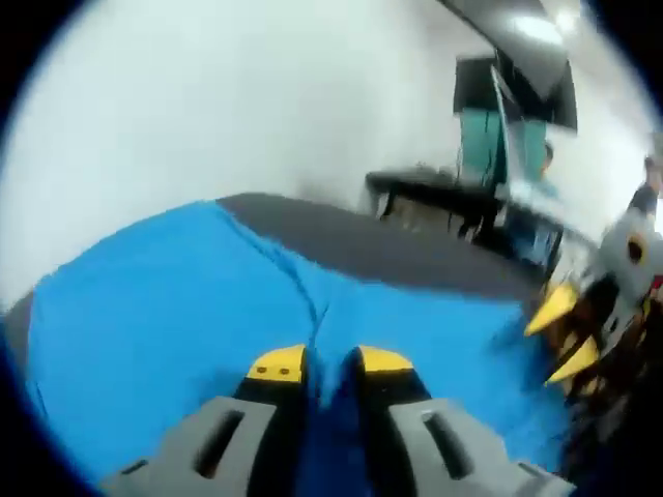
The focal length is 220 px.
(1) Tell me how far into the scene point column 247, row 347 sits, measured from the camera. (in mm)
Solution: 130mm
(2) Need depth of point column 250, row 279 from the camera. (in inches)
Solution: 7.9in
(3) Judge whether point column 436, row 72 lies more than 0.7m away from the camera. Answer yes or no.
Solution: yes
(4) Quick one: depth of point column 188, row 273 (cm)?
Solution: 19.9cm
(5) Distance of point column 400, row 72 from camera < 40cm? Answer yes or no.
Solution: no
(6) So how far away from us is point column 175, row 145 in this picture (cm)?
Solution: 36.5cm
